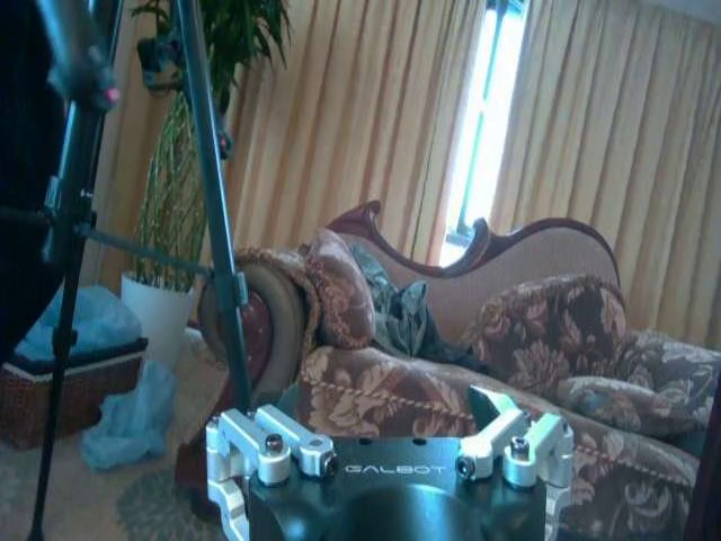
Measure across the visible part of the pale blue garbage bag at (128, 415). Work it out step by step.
Real size ~ 22.7 cm
Edge pixels: (102, 410), (168, 423)
Size in the image = sqrt((168 - 102)**2 + (423 - 410)**2) = 67 px
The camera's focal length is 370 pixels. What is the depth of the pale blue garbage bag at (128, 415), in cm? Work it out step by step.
Depth = focal length * real size / size in the image = 370 * 22.7 / 67 = 125.4 cm
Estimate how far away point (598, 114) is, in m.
2.534
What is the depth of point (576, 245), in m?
2.011
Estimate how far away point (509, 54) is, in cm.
258.8
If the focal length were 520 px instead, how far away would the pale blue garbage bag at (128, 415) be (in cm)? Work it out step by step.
Depth = focal length * real size / size in the image = 520 * 22.7 / 67 = 176.2 cm
